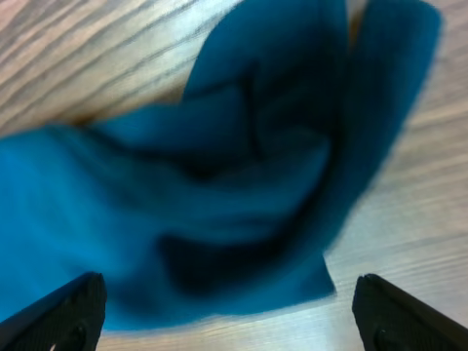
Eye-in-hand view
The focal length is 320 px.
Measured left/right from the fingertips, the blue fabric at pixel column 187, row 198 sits 2 cm to the left.
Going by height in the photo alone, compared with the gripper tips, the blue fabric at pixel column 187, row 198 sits higher.
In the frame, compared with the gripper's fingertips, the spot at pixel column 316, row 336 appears lower.
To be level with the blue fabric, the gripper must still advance 8 cm.
